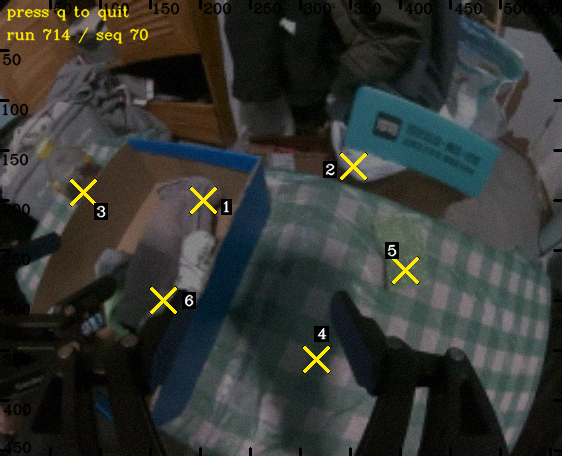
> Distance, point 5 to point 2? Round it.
about 10 inches
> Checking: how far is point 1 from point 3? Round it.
about 8 inches
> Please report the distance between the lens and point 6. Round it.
about 9 inches
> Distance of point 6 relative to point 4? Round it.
about 7 inches
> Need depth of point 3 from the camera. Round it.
about 11 inches
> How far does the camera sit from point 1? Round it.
about 12 inches
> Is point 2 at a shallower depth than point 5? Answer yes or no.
no
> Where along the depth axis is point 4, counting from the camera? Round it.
about 10 inches
